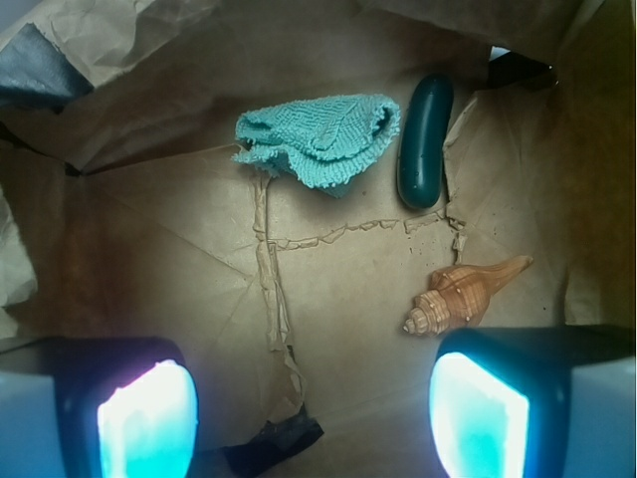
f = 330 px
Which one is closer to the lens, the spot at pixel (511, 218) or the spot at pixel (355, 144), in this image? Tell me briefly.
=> It's the spot at pixel (355, 144).
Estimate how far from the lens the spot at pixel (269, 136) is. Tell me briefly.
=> Estimated at 14.8 centimeters.
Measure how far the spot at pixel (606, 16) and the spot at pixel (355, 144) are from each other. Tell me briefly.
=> The distance is about 9.6 centimeters.
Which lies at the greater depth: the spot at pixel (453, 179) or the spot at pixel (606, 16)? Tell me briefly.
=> The spot at pixel (453, 179) is further.
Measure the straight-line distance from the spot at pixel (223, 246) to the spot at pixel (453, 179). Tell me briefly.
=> 12.7 centimeters
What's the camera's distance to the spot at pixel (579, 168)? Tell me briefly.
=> Looks like 16.4 centimeters.
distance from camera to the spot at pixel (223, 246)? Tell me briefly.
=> The spot at pixel (223, 246) sits about 17.0 centimeters away.
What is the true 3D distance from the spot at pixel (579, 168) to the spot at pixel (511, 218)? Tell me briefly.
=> ~4.3 centimeters
